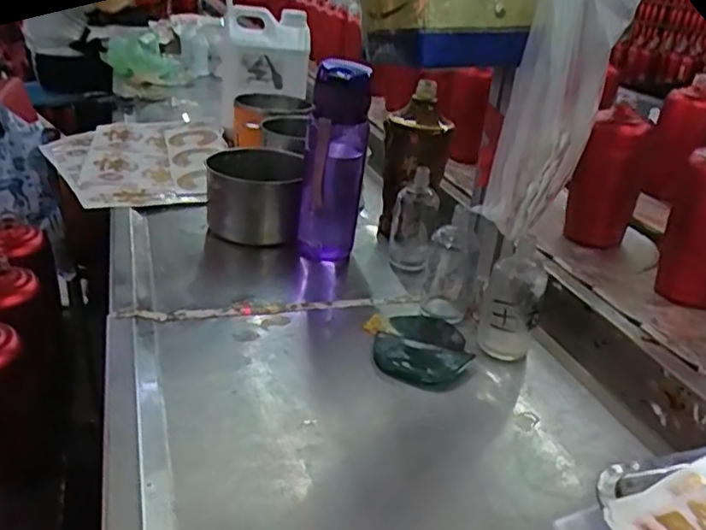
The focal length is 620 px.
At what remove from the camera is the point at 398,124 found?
0.768 m

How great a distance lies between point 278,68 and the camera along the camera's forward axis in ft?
3.451

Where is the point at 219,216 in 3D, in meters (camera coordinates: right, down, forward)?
(-0.166, -0.060, 0.773)

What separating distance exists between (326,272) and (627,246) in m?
0.396

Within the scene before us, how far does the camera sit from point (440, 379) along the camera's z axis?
0.559 metres

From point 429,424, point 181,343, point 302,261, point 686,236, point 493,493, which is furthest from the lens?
point 302,261

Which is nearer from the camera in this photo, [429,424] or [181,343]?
[429,424]

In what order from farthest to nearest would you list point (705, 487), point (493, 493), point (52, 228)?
1. point (52, 228)
2. point (493, 493)
3. point (705, 487)

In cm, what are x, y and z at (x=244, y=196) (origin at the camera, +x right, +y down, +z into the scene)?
(-13.0, -8.2, 74.5)

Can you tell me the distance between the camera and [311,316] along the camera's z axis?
2.089 feet

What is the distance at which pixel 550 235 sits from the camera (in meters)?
0.812

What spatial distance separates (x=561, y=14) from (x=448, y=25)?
0.282 feet

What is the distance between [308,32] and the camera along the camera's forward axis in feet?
3.568

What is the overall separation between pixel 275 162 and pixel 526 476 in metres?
0.504

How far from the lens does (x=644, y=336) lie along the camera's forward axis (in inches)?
23.58

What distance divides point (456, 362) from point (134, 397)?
0.924 feet

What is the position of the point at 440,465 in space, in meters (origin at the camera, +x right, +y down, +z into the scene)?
(0.067, 0.154, 0.479)

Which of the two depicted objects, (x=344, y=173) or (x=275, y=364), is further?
(x=344, y=173)

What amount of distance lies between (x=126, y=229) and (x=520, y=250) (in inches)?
17.30

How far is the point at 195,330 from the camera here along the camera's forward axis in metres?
0.592

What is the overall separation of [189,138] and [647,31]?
2.286 m

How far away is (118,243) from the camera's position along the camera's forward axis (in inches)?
27.56

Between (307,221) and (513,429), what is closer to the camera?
(513,429)
